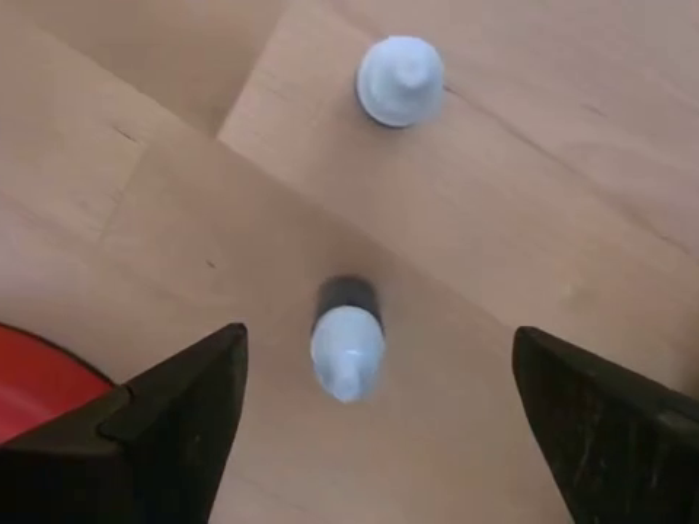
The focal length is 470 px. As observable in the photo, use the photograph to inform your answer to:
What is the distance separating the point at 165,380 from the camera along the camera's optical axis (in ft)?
0.23

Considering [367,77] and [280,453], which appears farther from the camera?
[280,453]

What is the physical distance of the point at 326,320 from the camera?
0.11 metres

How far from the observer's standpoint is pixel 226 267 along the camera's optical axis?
0.14 m

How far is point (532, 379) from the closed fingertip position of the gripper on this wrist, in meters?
0.03

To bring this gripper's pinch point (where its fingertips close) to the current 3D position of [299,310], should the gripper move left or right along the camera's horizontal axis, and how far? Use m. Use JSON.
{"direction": "left", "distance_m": 0.024}

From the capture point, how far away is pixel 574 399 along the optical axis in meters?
0.08

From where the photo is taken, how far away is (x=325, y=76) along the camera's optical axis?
0.407 feet

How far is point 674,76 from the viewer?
12.3cm

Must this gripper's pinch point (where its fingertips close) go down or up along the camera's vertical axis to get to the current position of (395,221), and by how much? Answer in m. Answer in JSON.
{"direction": "up", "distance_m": 0.030}

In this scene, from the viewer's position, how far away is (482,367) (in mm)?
145

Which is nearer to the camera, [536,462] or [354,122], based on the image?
[354,122]

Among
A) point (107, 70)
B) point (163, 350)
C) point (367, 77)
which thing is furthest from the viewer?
point (163, 350)

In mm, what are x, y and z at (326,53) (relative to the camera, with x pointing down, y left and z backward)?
(-55, 6, -123)

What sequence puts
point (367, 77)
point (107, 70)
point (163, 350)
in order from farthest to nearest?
point (163, 350)
point (107, 70)
point (367, 77)

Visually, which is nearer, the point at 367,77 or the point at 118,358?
the point at 367,77

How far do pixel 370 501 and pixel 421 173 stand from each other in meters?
0.11

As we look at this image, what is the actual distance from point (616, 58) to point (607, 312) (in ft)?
0.23

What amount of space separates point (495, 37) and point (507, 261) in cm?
6.0

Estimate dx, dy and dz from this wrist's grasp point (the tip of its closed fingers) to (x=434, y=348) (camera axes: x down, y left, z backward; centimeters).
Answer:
(0.8, -1.7, -3.5)

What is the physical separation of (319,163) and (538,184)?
0.199 ft

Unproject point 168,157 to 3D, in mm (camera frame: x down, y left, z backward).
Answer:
(-29, 50, -130)

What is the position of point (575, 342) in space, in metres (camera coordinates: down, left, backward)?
(0.024, -0.067, -0.140)

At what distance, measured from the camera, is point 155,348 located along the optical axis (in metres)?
0.14

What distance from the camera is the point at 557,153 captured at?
12.9 cm

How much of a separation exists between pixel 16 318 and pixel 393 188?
12.2 cm
